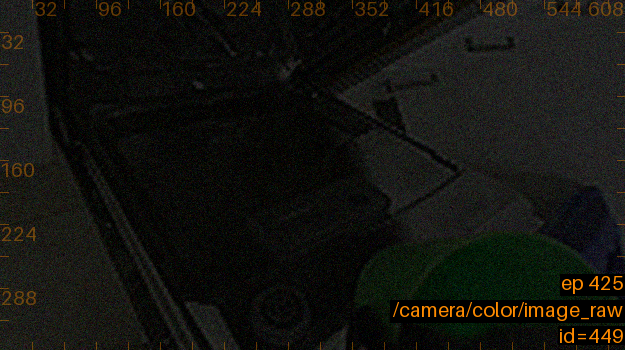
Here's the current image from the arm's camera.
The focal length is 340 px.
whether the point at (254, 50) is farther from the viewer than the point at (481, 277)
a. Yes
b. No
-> a
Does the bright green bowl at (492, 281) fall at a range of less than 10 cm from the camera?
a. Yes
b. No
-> b
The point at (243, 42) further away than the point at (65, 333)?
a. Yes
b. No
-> a
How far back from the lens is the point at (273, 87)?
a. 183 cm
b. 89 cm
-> b
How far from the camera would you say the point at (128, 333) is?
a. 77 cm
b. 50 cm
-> a
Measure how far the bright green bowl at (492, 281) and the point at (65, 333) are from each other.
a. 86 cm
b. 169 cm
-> a
